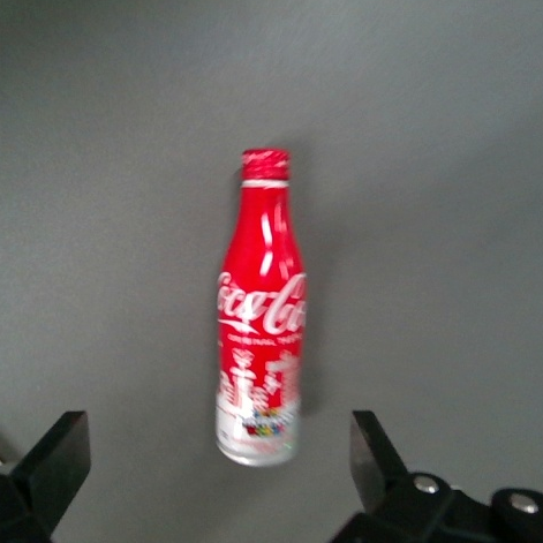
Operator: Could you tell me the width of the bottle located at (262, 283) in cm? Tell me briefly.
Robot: Something like 5.1 cm.
